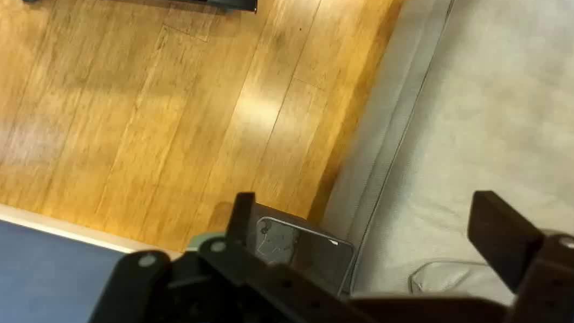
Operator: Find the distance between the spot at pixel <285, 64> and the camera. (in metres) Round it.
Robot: around 1.3 meters
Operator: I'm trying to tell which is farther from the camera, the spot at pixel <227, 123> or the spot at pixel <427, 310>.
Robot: the spot at pixel <227, 123>
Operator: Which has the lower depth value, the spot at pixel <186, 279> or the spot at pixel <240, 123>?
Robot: the spot at pixel <186, 279>
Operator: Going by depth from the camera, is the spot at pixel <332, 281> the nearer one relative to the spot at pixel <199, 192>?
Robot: yes
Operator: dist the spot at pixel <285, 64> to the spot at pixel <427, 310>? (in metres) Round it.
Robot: around 1.2 meters
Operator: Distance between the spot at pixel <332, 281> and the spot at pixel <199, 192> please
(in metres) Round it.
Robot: around 0.5 meters
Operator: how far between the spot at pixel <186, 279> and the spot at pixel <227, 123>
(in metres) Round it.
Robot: around 1.2 meters
